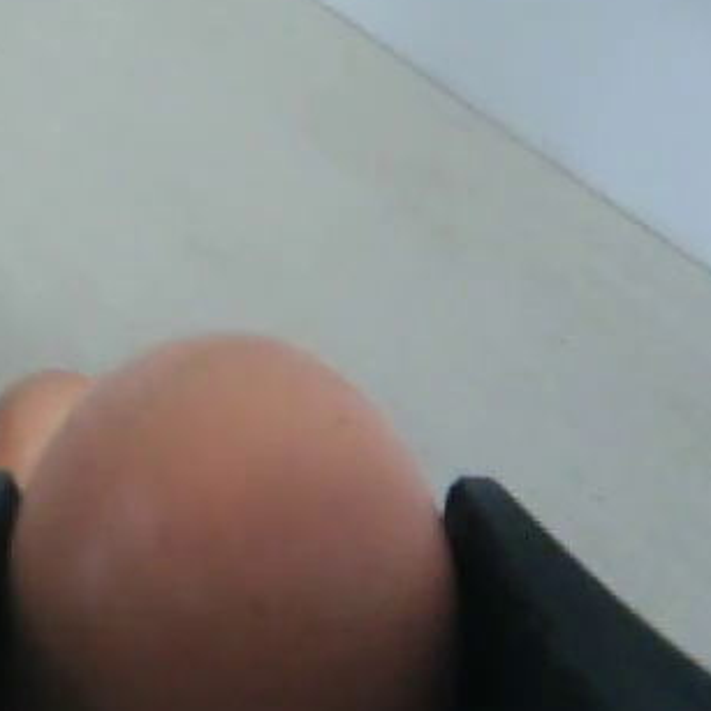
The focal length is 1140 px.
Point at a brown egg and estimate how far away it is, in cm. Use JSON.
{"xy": [237, 600], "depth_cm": 8.5}
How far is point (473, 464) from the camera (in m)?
0.397
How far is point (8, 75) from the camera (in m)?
0.574
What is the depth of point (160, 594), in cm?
8.5
